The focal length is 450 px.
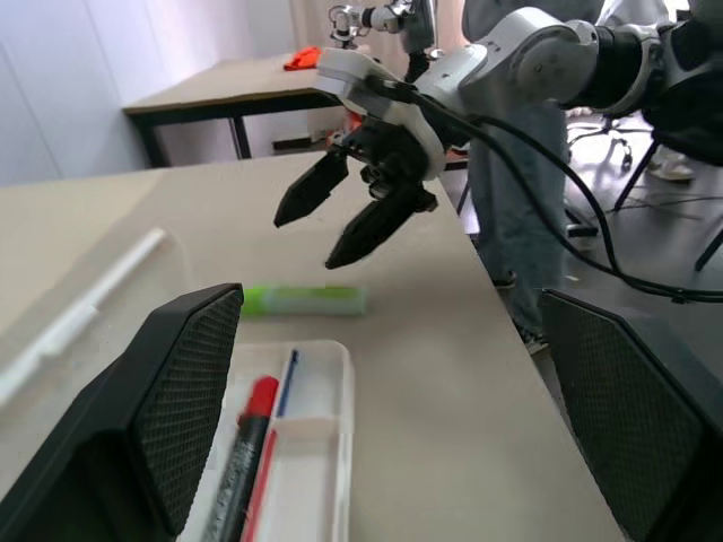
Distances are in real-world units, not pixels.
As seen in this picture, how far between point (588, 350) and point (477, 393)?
0.577 ft

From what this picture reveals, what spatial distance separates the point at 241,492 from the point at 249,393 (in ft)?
0.20

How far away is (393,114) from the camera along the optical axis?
28.9cm

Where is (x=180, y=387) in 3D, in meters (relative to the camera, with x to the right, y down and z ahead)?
(-0.027, 0.017, 0.069)

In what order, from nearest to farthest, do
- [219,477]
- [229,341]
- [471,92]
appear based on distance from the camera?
[229,341]
[219,477]
[471,92]

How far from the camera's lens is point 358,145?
30.6cm

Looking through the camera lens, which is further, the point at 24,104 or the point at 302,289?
the point at 24,104

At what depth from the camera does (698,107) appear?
0.31 meters

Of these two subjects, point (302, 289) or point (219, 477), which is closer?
point (219, 477)

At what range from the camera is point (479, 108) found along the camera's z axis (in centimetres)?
32.2

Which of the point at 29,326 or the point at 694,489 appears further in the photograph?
the point at 29,326

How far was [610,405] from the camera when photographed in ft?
0.24

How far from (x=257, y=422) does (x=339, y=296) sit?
0.395ft

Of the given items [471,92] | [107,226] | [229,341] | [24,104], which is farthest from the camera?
[24,104]

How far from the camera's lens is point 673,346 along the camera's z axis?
0.07 m

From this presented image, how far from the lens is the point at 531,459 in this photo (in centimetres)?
20.8

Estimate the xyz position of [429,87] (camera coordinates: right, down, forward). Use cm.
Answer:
(5.1, -13.4, 31.5)

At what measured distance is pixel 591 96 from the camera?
0.33m

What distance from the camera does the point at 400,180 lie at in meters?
0.30

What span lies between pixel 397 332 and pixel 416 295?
0.05 metres

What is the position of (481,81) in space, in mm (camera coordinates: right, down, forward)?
(86, -136, 308)

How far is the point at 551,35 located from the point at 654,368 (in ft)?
0.98

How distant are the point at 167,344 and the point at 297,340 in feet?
0.79
